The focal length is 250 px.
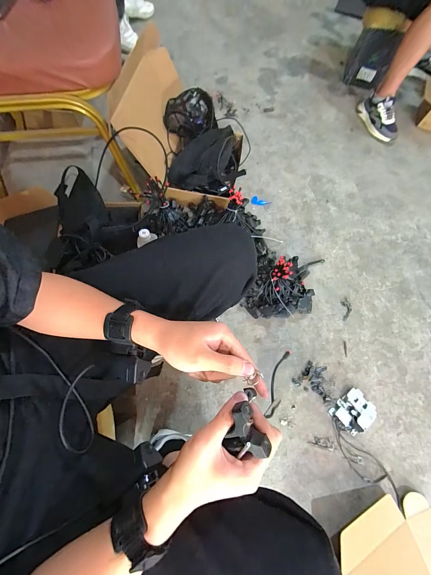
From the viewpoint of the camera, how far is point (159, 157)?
86.1 cm

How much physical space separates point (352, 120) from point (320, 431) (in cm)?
143.1

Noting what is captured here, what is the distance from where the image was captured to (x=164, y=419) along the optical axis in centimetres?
72.9

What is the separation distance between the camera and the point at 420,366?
0.822m

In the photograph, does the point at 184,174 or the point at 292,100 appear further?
the point at 292,100

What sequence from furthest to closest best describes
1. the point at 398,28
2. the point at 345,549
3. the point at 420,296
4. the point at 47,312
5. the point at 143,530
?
the point at 398,28 → the point at 420,296 → the point at 345,549 → the point at 47,312 → the point at 143,530

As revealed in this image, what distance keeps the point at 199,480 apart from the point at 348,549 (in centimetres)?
66.9

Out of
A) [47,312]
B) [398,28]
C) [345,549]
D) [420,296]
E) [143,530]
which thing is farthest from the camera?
[398,28]

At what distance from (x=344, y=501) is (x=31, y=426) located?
825 mm

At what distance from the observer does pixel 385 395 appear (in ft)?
2.580

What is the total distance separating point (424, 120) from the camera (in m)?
1.220

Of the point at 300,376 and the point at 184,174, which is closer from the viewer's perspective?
the point at 300,376

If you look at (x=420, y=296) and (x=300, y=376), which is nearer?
(x=300, y=376)

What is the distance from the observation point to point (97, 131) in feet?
2.303

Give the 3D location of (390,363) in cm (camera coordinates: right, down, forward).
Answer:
(58.4, 25.2, 82.3)

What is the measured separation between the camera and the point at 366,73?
129.0cm

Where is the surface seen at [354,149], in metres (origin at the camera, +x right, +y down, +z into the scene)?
(0.667, -0.663, 1.189)

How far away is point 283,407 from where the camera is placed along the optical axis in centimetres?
76.0

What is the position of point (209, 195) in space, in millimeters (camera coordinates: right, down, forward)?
(-23, -346, 930)

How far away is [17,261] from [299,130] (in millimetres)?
1336

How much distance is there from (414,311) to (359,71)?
4.261 feet

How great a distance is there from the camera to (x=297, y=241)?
0.976m

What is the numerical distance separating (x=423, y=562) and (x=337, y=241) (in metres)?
0.966
